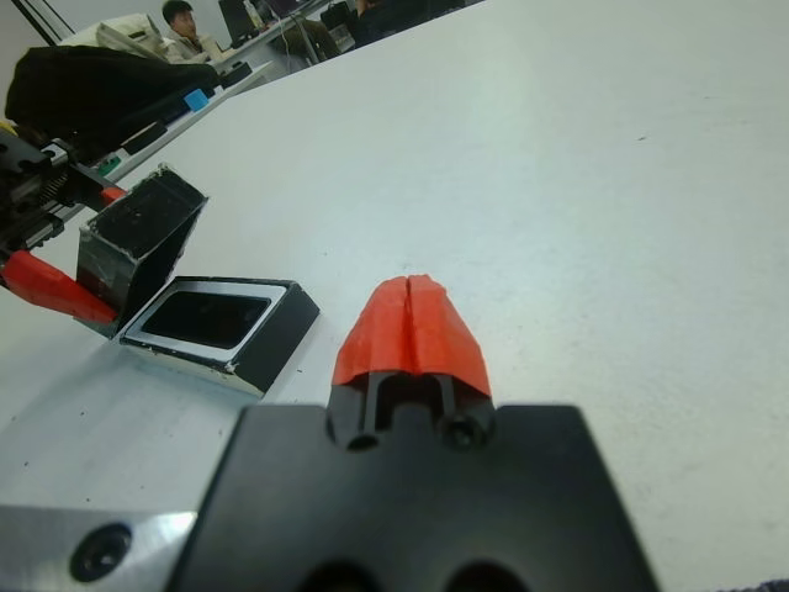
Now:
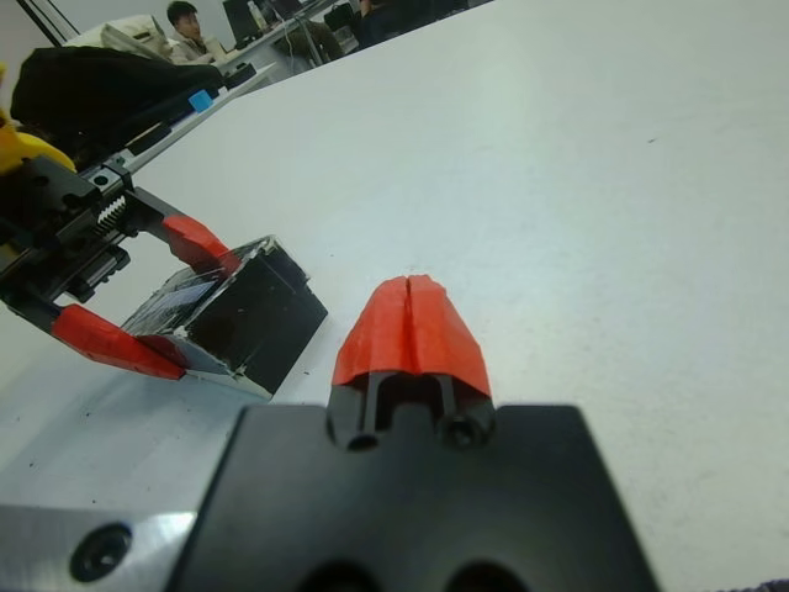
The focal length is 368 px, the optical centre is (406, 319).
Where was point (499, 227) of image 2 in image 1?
[492, 225]
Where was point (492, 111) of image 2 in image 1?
[486, 109]
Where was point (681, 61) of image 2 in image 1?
[673, 59]
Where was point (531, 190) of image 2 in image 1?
[524, 188]
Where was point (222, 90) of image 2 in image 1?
[218, 89]
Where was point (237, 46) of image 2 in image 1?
[233, 44]
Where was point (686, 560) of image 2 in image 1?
[670, 553]
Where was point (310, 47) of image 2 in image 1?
[306, 46]
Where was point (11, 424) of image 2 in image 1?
[5, 424]
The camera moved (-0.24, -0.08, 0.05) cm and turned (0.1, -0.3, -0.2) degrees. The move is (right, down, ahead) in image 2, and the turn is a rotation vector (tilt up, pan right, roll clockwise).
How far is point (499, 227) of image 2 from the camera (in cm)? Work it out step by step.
Same point in image 1: (492, 225)
Lens distortion: small
With the camera's turn undone = (492, 225) rotated by (-0.1, 0.3, 0.2) degrees = (494, 226)
Disparity in x = 494 - 499 = -5 px, too small to triangulate
Depth ≈ 17.0 cm
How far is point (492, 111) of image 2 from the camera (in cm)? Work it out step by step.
Same point in image 1: (486, 109)
Lens distortion: small
With the camera's turn undone = (486, 109) rotated by (-0.1, 0.3, 0.2) degrees = (489, 110)
Disparity in x = 489 - 492 = -3 px, too small to triangulate
Depth ≈ 25.7 cm
